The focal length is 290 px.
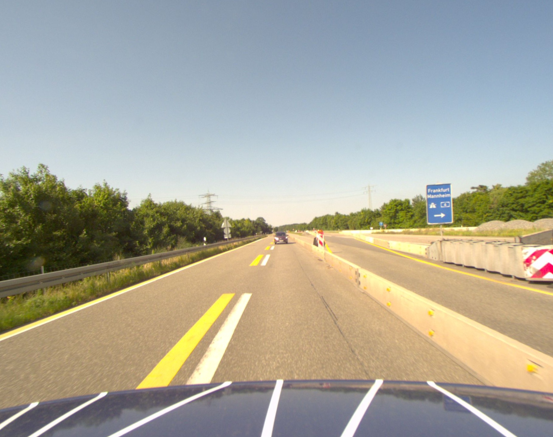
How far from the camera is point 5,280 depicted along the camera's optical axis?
9.80 m

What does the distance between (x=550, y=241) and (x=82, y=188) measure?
85.7 ft

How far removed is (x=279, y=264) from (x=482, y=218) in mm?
59841

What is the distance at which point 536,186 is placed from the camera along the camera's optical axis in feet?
167

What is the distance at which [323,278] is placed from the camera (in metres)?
9.85

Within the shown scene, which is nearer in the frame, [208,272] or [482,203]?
[208,272]

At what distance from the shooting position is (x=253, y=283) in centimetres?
939

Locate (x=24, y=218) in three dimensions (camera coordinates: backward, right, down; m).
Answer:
(-12.10, -10.27, 0.04)

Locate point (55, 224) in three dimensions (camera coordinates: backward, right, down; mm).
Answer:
(-13309, -9929, 300)

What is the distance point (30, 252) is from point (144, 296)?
7.29 m

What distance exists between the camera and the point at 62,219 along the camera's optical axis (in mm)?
12954

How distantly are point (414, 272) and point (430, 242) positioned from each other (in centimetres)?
1420

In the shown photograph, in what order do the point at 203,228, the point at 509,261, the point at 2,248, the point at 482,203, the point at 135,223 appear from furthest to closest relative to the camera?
the point at 482,203 > the point at 203,228 > the point at 135,223 > the point at 2,248 > the point at 509,261

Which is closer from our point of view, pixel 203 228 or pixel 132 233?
pixel 132 233

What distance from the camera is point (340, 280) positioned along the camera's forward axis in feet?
30.3

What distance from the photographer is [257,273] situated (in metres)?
11.4

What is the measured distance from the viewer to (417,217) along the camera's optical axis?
7120 centimetres

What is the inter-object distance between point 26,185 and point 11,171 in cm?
133

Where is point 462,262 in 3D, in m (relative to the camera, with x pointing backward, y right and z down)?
(-9.93, 6.40, 1.54)

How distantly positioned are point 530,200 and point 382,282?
58.6 m

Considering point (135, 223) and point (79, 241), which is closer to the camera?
point (79, 241)

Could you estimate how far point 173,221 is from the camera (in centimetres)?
2822

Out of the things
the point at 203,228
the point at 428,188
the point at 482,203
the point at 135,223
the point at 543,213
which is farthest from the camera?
the point at 482,203
